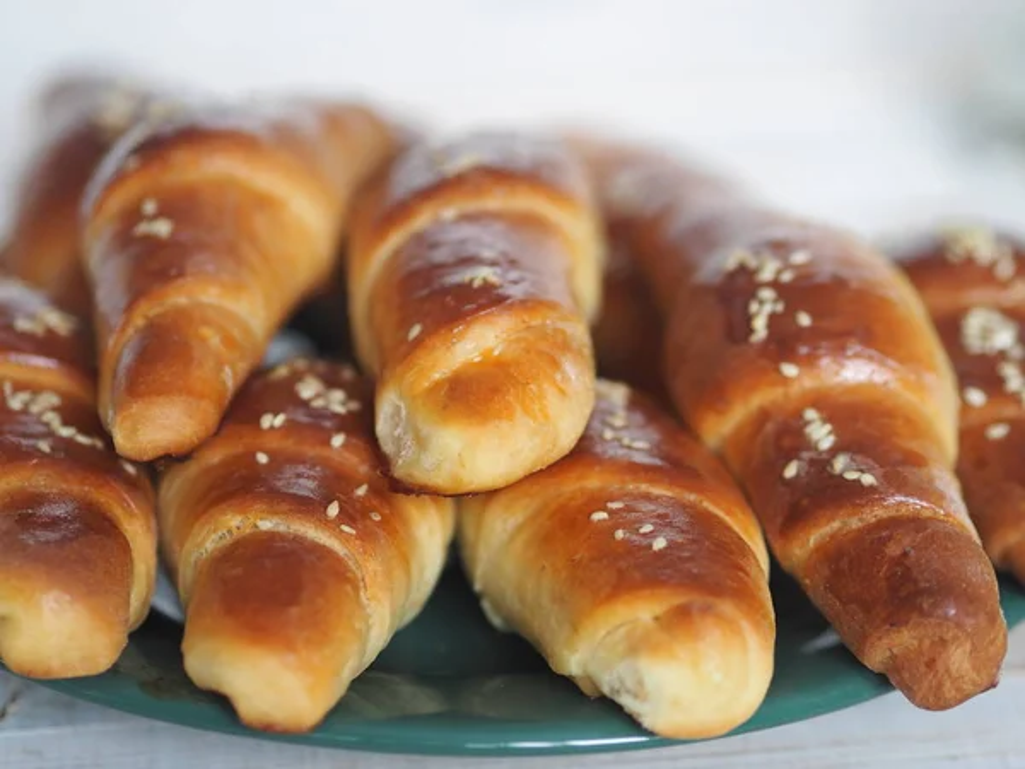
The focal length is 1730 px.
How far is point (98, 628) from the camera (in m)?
0.26
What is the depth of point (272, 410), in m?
0.29
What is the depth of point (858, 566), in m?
0.27
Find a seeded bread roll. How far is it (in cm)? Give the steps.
Location: (822, 416)
Endpoints: (668, 159), (981, 687)
Size in pixels = sqrt((981 - 668)^2 + (687 - 159)^2) = 614 px
Physical size ≈ 10.5 cm
Distance from the camera = focal length * physical size / size in pixels = 1730 * 10.5 / 614 = 29.6 cm
